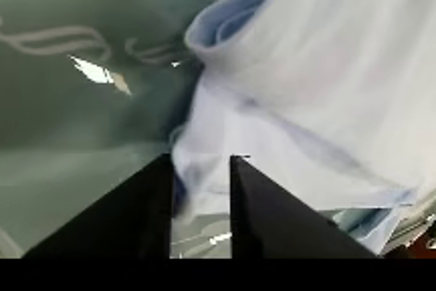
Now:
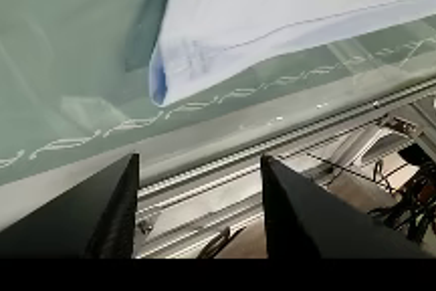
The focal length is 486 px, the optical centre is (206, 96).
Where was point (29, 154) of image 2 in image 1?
out of view
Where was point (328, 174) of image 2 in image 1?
out of view
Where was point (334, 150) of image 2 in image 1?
out of view
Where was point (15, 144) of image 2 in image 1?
out of view
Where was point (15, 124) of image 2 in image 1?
out of view
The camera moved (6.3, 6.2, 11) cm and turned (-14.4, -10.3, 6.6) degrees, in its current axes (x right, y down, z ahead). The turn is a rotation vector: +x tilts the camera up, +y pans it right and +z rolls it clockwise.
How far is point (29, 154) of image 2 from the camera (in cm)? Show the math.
Same point in image 1: out of view, so can't triangulate
Estimated depth ≈ 22.1 cm
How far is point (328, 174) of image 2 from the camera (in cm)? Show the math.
Same point in image 1: out of view, so can't triangulate
Estimated depth ≈ 54.2 cm
